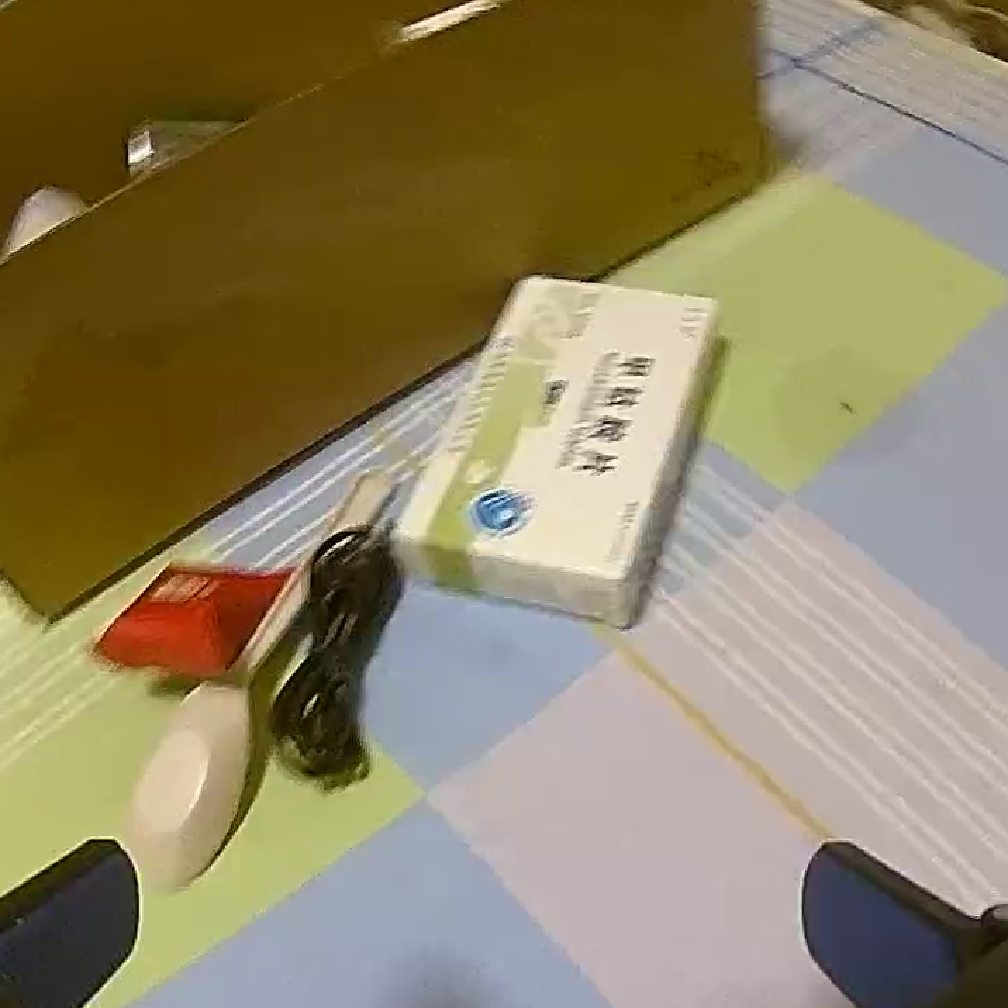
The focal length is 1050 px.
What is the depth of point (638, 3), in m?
0.30
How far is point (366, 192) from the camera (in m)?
0.30
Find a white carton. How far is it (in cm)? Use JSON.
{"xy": [548, 489], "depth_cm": 31.0}
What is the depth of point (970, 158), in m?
0.41
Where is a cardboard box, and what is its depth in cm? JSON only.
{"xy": [86, 394], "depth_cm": 29.3}
